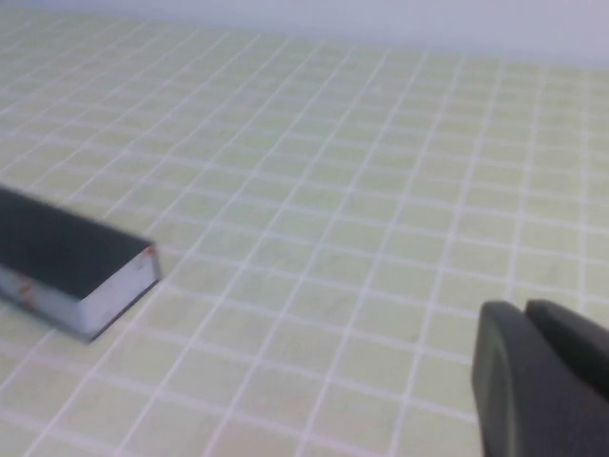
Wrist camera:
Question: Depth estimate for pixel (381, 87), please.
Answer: I'd estimate 26.9 in.

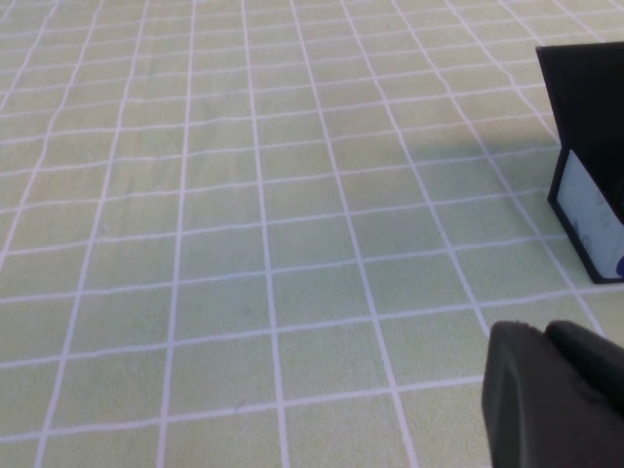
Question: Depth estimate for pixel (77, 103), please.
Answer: I'd estimate 19.1 in.

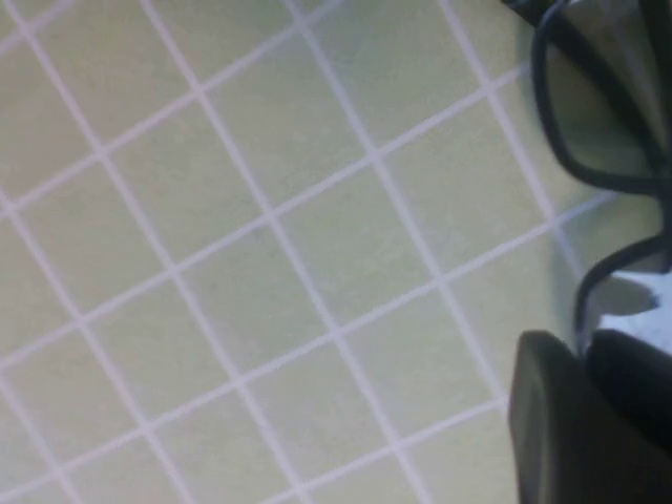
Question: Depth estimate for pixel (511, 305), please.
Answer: I'd estimate 8.6 in.

